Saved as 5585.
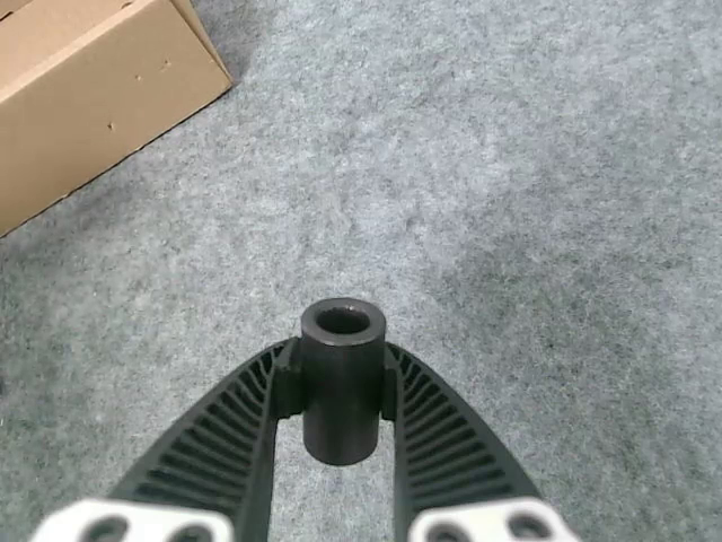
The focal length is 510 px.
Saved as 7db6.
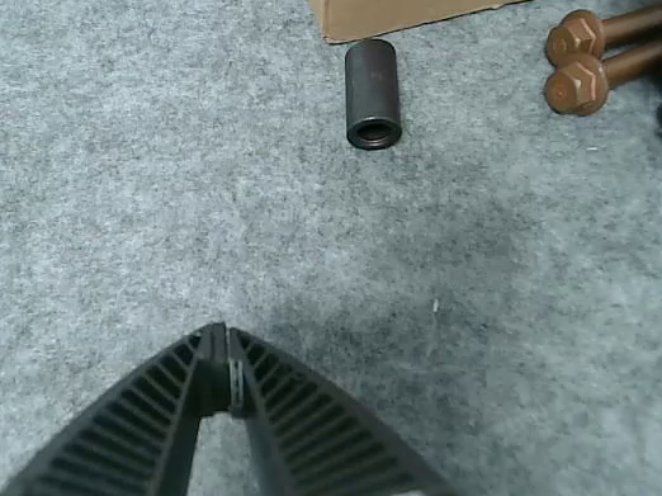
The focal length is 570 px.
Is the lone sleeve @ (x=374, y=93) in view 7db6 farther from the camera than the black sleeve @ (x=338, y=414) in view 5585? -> Yes.
